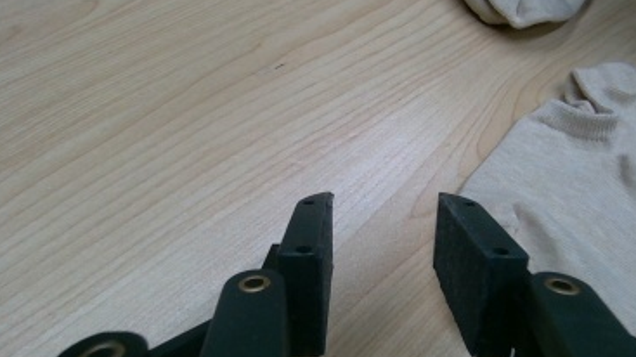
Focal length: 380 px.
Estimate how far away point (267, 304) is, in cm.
6.4
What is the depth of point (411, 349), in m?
0.131
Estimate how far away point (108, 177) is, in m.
0.160
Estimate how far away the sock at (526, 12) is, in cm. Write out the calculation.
Physical size ~ 5.9 cm
Edge pixels: (477, 12), (574, 12)
Size in pixels = 574 - 477 = 97 px
Distance from the camera = focal length * physical size / size in pixels = 380 * 5.9 / 97 = 23.1 cm
